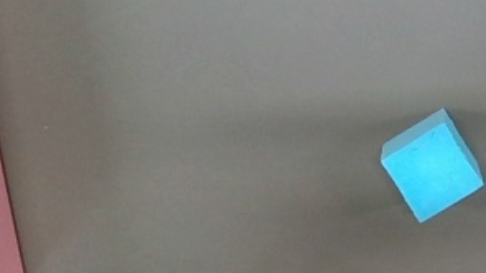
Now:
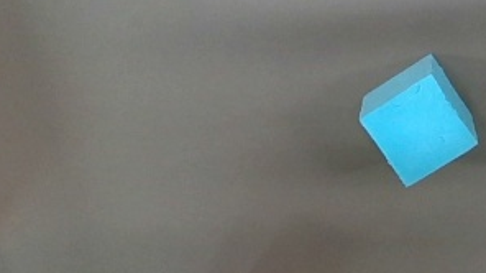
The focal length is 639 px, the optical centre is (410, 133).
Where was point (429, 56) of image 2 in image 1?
[441, 110]
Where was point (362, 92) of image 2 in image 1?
[382, 141]
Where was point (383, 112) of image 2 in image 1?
[401, 155]
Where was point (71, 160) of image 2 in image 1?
[119, 196]
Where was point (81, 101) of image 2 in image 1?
[134, 142]
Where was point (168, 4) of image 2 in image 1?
[218, 59]
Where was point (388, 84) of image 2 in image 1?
[405, 133]
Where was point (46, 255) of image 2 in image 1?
out of view
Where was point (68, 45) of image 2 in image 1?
[127, 93]
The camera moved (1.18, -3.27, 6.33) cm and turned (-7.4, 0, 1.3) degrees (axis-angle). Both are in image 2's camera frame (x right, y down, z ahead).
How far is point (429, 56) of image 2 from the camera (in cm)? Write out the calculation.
Same point in image 1: (441, 110)
Lens distortion: small
Corrected for the turn = (441, 110) rotated by (7.4, 0, -1.3) degrees = (440, 26)
Shift in y = 26 - 56 = -30 px
Pixels from centre = 26 - 133 = -107 px
Depth = (focal length · move down - pixels from centre · move ahead) / shift = (639 · (-3.27) - (-107) · 6.33) / (-30) = (-2089.53 - (-677.31)) / (-30) = -1412.22 / (-30) = 47.1 cm
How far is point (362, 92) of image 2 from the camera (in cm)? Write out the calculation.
Same point in image 1: (382, 141)
Lens distortion: small
Corrected for the turn = (382, 141) rotated by (7.4, 0, -1.3) degrees = (381, 59)
Shift in y = 59 - 92 = -33 px
Pixels from centre = 59 - 133 = -74 px
Depth = (focal length · move down - pixels from centre · move ahead) / shift = (639 · (-3.27) - (-74) · 6.33) / (-33) = (-2089.53 - (-468.42)) / (-33) = -1621.11 / (-33) = 49.1 cm
